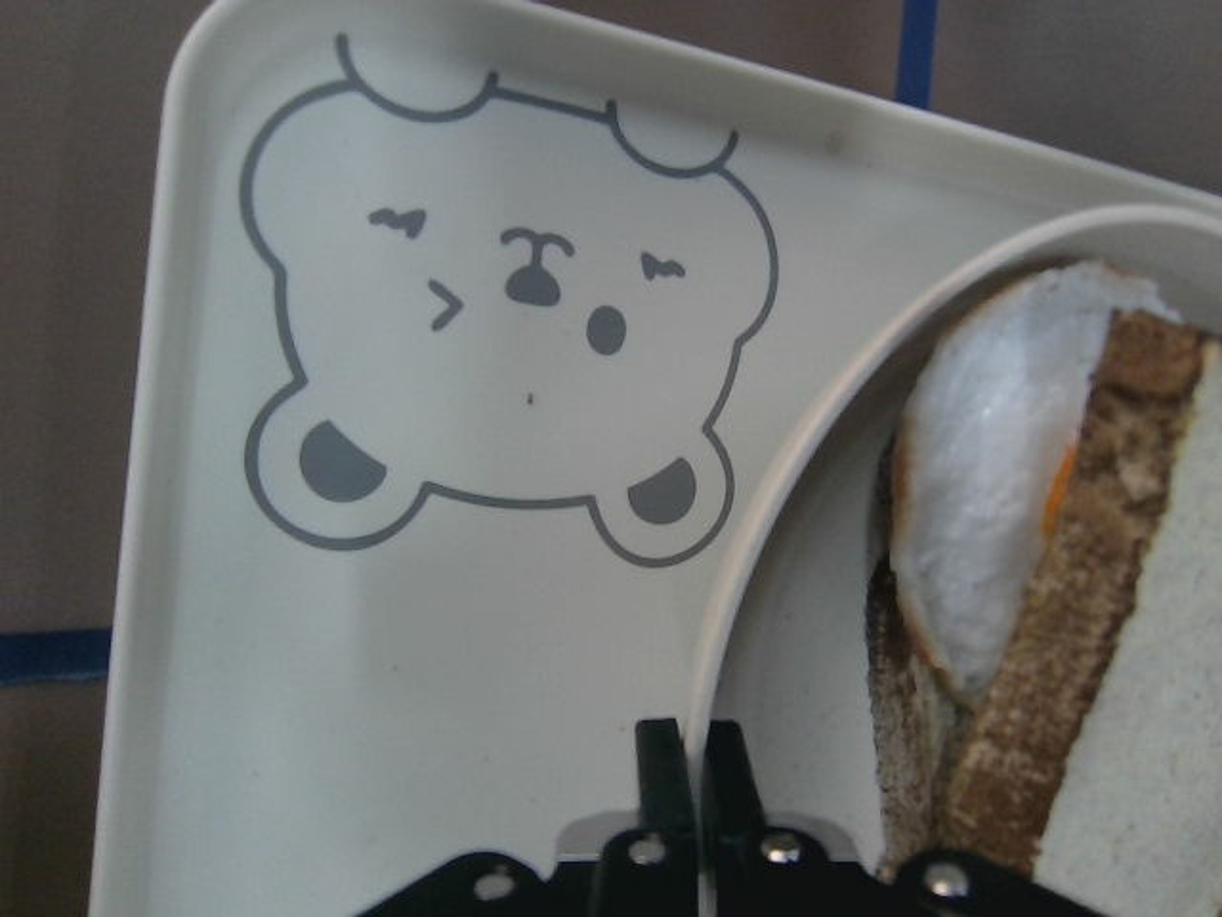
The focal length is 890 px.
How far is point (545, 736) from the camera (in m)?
0.20
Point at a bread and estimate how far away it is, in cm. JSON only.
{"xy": [1079, 774], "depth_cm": 16.0}
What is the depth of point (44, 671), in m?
0.16
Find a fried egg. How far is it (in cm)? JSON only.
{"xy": [990, 419], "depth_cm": 15.1}
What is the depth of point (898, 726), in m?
0.17
